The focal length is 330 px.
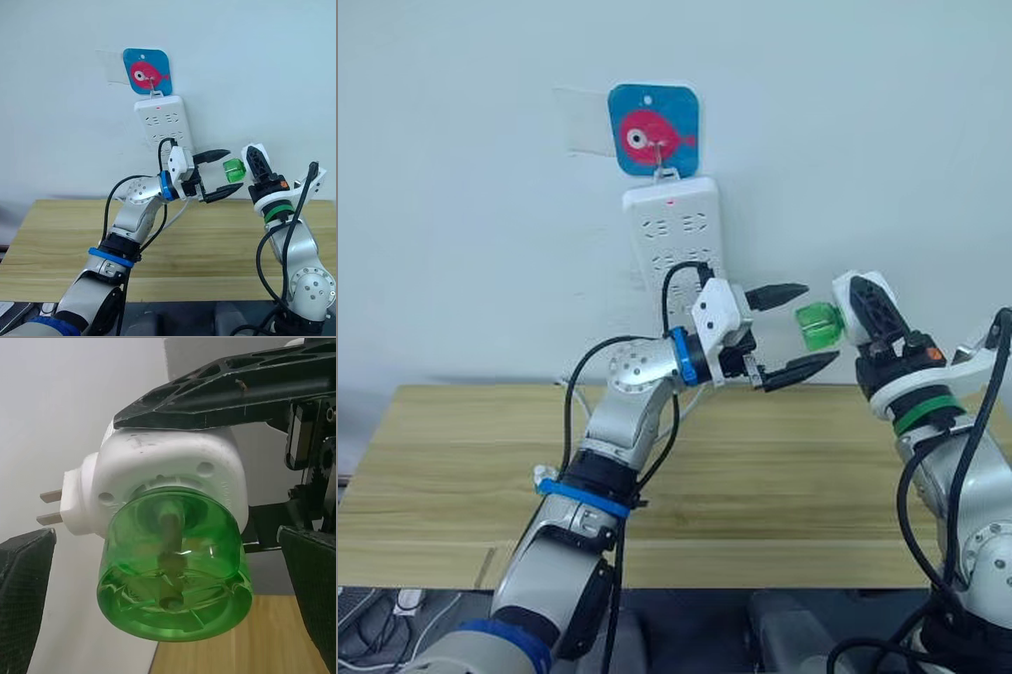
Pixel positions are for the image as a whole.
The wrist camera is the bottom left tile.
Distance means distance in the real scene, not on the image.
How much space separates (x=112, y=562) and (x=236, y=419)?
0.06 meters

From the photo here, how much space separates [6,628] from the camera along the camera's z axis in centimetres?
6.3

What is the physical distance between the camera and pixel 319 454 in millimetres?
121

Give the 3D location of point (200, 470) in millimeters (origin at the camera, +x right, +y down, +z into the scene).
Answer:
(9, -10, 97)

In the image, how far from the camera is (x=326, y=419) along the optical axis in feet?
0.35

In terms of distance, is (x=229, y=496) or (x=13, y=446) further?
(x=13, y=446)

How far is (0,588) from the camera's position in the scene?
6.3cm

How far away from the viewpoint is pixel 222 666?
40.2 cm

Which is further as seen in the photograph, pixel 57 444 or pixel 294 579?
pixel 57 444

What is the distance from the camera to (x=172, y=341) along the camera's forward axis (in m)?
0.57

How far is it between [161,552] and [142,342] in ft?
1.53

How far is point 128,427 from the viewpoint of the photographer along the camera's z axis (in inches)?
4.10

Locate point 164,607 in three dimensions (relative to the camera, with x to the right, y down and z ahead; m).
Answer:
(-0.001, 0.029, 0.093)

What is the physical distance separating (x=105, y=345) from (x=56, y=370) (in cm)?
11.9

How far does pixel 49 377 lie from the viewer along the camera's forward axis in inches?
9.61

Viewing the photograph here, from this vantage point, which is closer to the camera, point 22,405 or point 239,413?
point 239,413

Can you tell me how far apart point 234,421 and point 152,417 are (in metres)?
0.03
